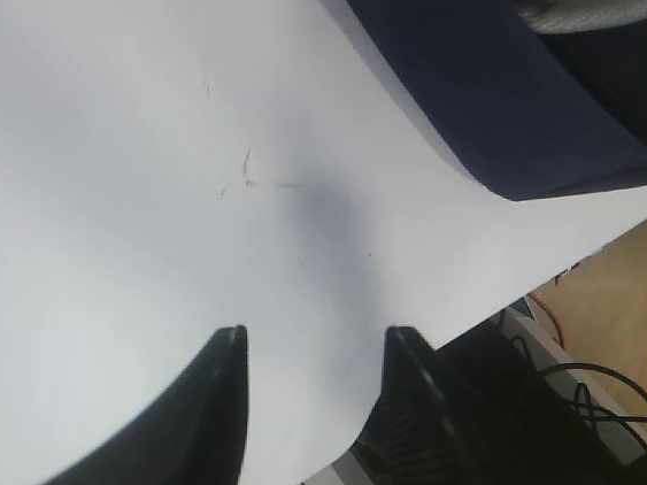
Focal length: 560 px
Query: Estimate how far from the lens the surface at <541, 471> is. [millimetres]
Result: 71 mm
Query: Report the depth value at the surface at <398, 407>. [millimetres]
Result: 108 mm
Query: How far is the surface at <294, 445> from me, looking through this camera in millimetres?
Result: 346 mm
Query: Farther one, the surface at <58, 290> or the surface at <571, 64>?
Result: the surface at <58, 290>
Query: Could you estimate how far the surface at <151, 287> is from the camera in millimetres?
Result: 314 mm
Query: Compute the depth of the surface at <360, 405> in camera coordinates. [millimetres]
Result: 353 mm
